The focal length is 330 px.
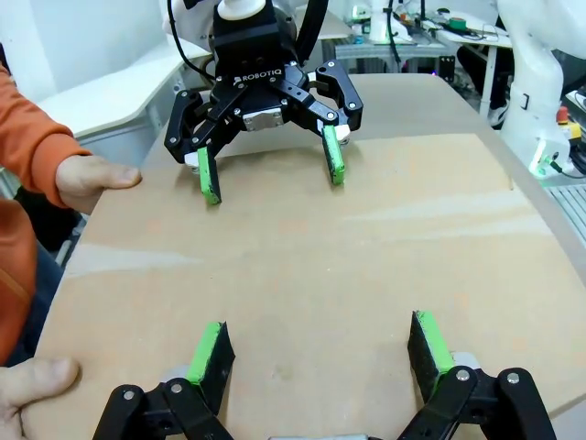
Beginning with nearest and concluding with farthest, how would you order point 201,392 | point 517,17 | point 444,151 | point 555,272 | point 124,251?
point 201,392 < point 555,272 < point 124,251 < point 444,151 < point 517,17

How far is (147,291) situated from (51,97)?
5.387 feet

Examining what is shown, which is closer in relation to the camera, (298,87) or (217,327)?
(217,327)

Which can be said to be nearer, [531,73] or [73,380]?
[73,380]

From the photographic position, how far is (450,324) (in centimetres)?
14.4

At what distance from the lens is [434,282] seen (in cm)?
16.3

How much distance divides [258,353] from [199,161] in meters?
0.14

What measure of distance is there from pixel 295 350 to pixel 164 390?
6.9cm

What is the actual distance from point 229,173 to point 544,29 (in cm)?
60.7

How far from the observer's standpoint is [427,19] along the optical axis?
160.5 centimetres

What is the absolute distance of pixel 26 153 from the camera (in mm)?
254

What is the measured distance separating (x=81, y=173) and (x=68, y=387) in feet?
0.67

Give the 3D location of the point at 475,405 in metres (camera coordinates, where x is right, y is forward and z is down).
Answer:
(0.054, 0.084, 0.052)

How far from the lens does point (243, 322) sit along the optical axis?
159 mm

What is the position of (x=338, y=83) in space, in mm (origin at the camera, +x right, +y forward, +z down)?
(28, 221, -110)

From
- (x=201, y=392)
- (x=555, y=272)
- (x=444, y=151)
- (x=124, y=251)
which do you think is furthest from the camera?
(x=444, y=151)

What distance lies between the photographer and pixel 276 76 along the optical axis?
0.23 meters

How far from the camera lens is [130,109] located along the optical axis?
0.75 m

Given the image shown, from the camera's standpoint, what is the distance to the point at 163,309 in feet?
0.55

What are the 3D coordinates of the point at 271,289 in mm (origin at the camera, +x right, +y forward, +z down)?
(-15, 172, 28)

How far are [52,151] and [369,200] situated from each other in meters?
0.30

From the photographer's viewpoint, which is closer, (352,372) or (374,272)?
(352,372)

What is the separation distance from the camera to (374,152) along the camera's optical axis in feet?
0.83
